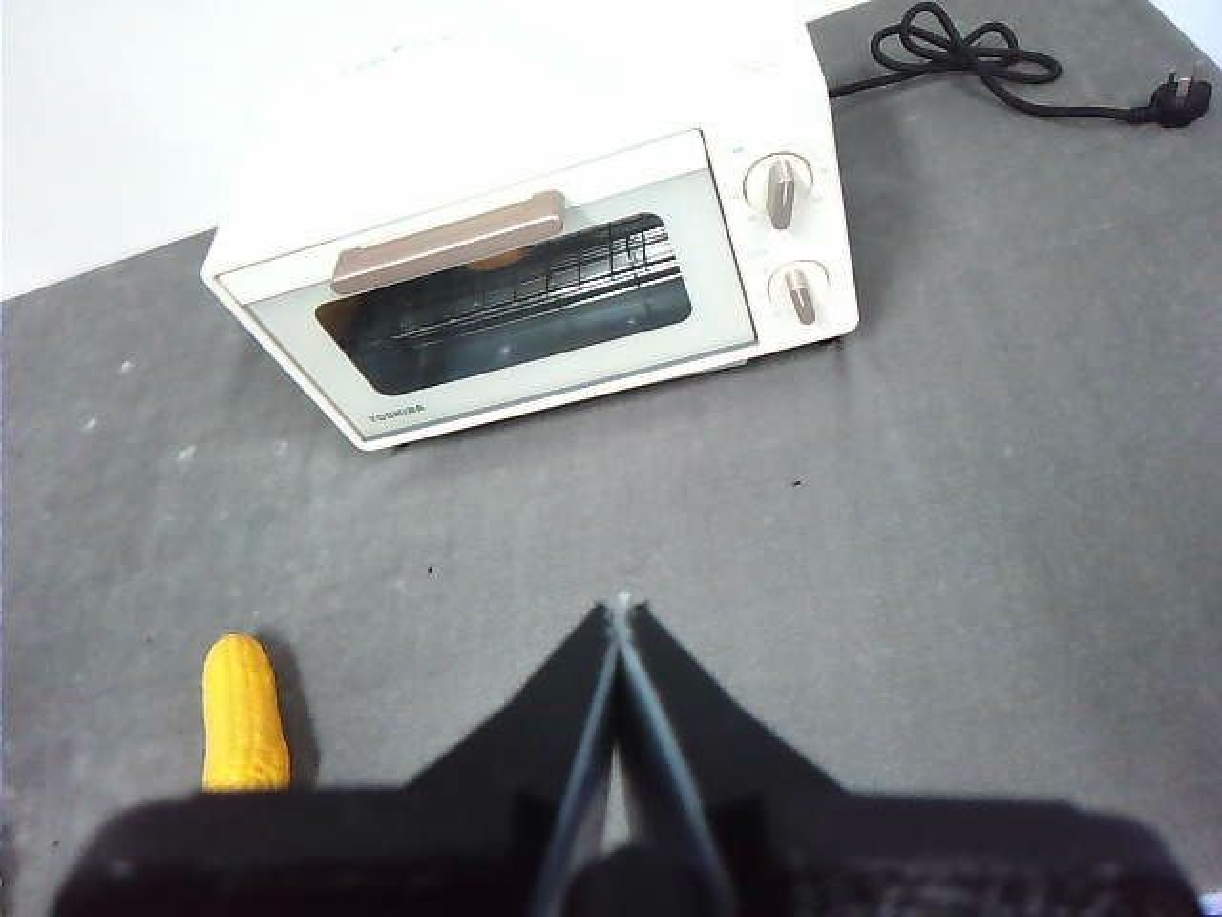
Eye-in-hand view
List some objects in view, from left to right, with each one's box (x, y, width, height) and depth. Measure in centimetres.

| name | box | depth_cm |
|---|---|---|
| yellow corn cob | [202, 634, 88, 157] | 48.7 |
| white toaster oven | [202, 0, 655, 449] | 45.8 |

